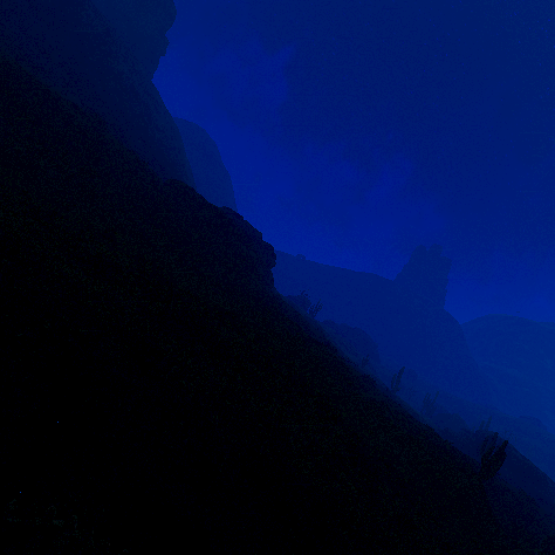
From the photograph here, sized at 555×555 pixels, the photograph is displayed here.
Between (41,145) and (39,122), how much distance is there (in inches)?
95.5

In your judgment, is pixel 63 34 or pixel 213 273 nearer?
pixel 213 273

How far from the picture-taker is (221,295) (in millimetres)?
25996

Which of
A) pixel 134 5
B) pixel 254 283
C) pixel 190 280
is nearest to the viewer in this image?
pixel 190 280

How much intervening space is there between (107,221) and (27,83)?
11448mm

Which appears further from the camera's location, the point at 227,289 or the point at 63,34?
the point at 63,34

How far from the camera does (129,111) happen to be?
4718 centimetres

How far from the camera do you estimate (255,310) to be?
26.6 m

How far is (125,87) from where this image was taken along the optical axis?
48152 millimetres

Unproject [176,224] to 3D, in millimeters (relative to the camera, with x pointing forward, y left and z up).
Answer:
(29977, 8202, 4305)

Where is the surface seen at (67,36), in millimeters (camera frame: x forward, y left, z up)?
(40577, 23491, 26862)

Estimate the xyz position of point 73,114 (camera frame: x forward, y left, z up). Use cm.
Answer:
(2801, 1567, 1251)

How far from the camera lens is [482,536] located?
16.7 m

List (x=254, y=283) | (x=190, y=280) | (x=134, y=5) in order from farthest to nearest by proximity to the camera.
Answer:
(x=134, y=5) > (x=254, y=283) > (x=190, y=280)

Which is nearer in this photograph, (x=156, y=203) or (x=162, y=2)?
(x=156, y=203)

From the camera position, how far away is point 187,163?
73.0m

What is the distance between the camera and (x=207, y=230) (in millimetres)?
34997

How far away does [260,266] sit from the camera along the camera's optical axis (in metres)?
41.1

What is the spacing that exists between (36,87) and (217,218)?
17.2 m

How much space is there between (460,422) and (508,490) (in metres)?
41.5

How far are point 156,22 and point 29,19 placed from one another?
28.6 m

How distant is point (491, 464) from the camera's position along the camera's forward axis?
21.7m

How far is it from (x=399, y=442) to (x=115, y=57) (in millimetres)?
53470
